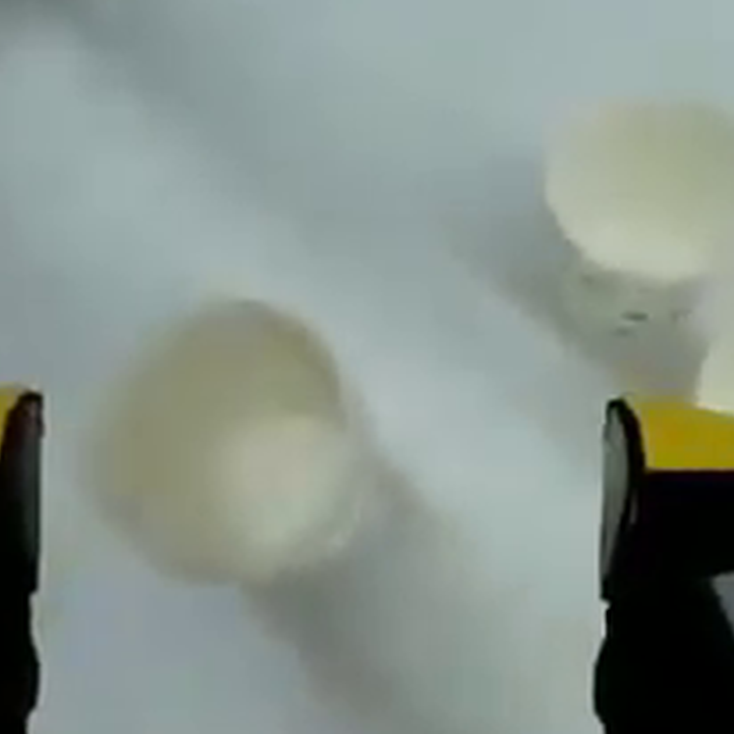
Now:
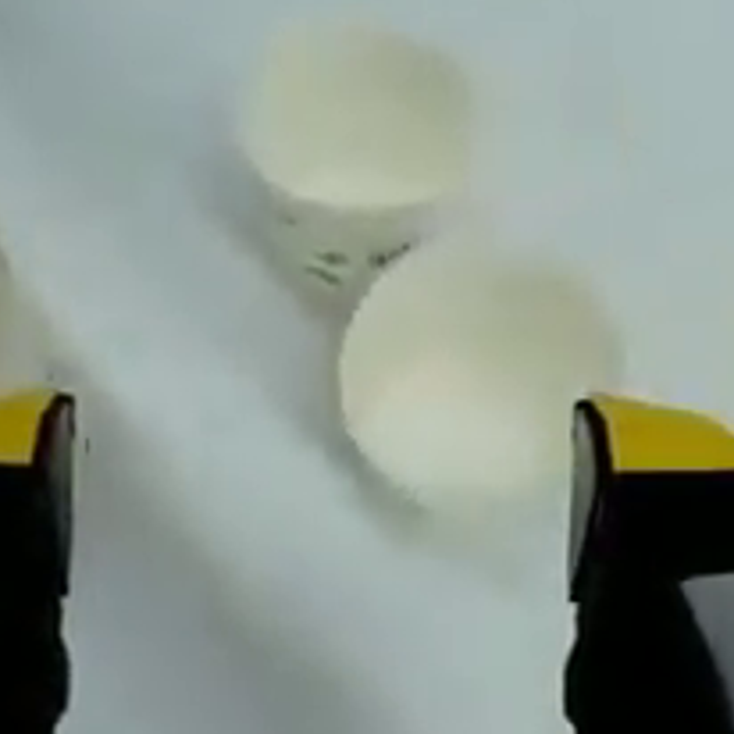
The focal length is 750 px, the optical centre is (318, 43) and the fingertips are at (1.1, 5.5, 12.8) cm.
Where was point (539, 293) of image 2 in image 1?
out of view
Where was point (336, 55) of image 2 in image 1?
[616, 130]
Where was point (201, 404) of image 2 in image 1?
[520, 479]
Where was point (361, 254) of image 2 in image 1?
[661, 310]
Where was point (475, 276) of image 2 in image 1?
out of view
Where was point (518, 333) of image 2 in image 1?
out of view
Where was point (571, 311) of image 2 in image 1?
out of view
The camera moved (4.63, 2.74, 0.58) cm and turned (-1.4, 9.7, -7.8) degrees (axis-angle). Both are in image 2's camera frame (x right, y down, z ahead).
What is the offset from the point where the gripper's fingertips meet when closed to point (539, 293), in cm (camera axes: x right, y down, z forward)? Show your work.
Match in image 1: out of view, so can't triangulate
Estimated depth ≈ 17.8 cm
Right of the camera ≈ 5.6 cm
Down from the camera ≈ 6.4 cm
From the fingertips = (right, down, depth) - fingertips = (5.6, 6.4, 17.8) - (1.1, 5.5, 12.8) = (4.5, 0.9, 5.0) cm
Between the fingers? no
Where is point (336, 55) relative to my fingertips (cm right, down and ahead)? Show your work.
Match in image 1: (616, 130)
Lens distortion: too large to triangulate
Estimated depth ≈ 23.3 cm
Right of the camera = (x - centre x) * depth / focal length = (336 - 318) * 23.3 / 750 = 0.6 cm
Down from the camera = (y - centre y) * depth / focal length = (55 - 43) * 23.3 / 750 = 0.4 cm
From the fingertips = (right, down, depth) - fingertips = (0.6, 0.4, 23.3) - (1.1, 5.5, 12.8) = (-0.5, -5.1, 10.5) cm
Between the fingers? no
